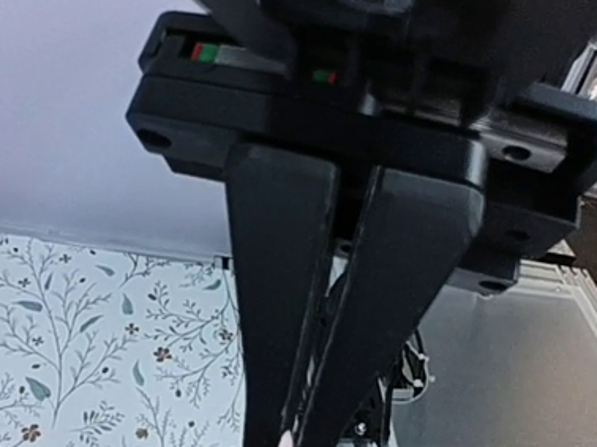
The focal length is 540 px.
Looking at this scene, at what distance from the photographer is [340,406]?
0.093 metres

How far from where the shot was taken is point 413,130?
9.2 centimetres

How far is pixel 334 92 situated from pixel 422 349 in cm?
59.0

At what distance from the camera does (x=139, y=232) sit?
27.77 inches

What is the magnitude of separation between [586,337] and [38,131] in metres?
0.834

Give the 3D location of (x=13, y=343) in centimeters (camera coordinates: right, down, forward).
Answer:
(-29.1, 12.2, 48.8)

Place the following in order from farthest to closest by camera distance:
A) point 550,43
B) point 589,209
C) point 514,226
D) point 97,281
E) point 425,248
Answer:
point 589,209 → point 97,281 → point 514,226 → point 425,248 → point 550,43

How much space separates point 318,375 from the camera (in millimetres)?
94

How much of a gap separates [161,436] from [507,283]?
41.5cm

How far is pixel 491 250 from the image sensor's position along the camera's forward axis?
132 mm

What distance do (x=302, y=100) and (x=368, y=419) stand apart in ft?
1.598

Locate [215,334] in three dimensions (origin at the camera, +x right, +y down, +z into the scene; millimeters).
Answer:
(-90, 121, 577)

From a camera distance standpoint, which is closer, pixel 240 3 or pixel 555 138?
pixel 240 3

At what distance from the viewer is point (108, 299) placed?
1.874 feet

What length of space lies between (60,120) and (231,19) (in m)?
0.593

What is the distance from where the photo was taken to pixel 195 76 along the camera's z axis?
0.100 metres

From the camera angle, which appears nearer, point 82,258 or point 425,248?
point 425,248

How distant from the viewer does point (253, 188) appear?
9.5 centimetres

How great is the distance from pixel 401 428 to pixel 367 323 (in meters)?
0.501

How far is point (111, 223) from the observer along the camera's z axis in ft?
2.266

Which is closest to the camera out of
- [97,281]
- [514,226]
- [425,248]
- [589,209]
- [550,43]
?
[550,43]

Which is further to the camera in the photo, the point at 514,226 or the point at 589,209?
the point at 589,209

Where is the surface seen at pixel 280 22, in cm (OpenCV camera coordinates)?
(-0.2, -2.9, 7.3)
